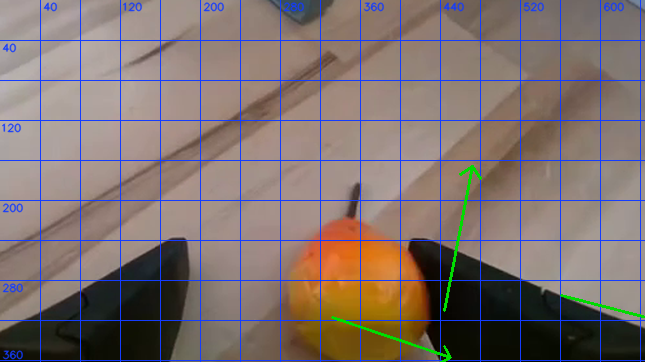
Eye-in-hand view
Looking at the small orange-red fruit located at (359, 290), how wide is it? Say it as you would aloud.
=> three centimetres
